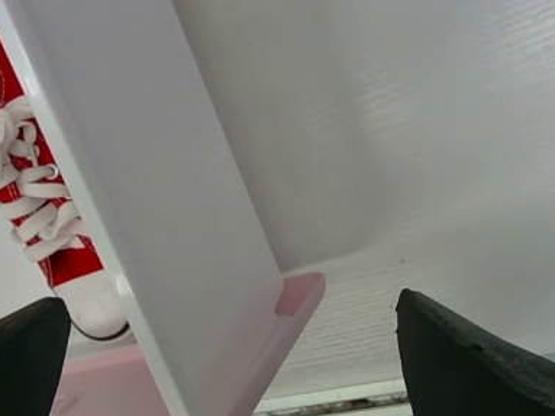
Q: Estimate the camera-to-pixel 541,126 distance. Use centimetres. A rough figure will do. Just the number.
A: 34
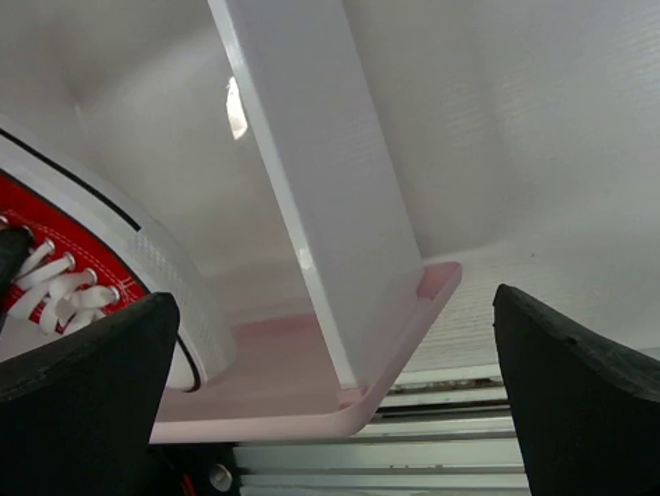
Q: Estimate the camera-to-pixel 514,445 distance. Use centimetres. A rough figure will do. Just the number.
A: 43
